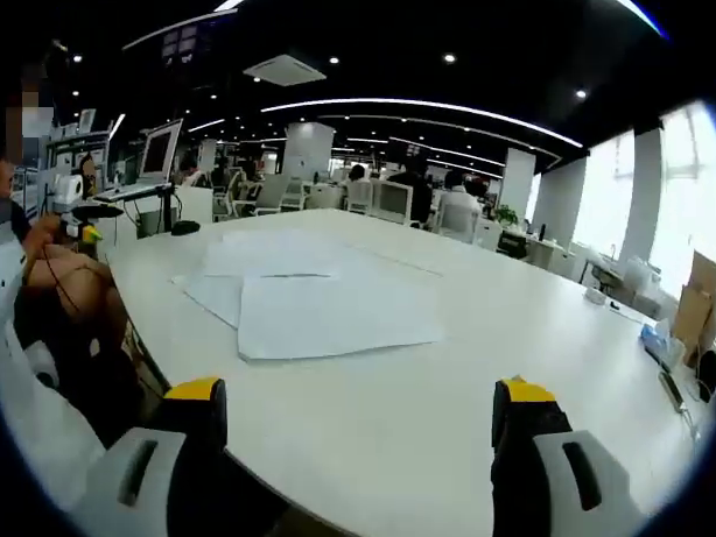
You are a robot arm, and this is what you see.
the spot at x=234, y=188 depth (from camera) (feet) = 8.8
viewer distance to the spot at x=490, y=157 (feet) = 16.0
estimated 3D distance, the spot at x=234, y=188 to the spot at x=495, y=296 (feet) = 10.0
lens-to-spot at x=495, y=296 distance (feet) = 1.7
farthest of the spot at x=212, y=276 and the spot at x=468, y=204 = spot at x=468, y=204
